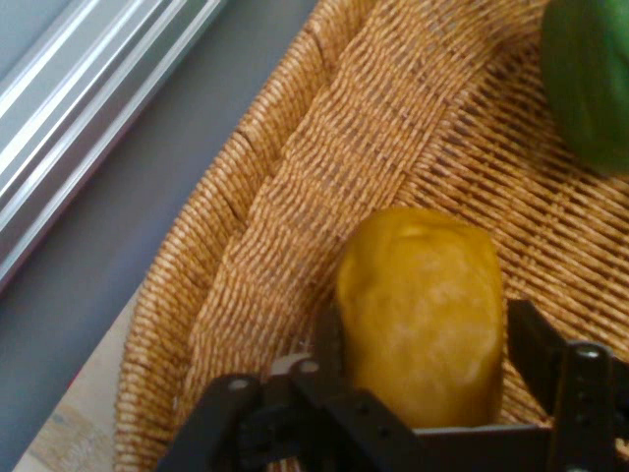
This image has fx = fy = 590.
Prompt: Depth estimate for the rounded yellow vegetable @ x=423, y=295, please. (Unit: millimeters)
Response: 165 mm.

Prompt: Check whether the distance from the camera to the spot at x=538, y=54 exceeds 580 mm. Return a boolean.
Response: False

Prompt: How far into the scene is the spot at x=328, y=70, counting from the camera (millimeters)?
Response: Roughly 243 mm.

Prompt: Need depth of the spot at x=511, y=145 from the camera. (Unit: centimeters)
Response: That's 25.3 cm.

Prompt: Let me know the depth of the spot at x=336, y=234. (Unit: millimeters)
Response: 240 mm, roughly.

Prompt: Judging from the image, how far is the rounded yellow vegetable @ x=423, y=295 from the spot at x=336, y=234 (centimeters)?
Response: roughly 7.9 cm

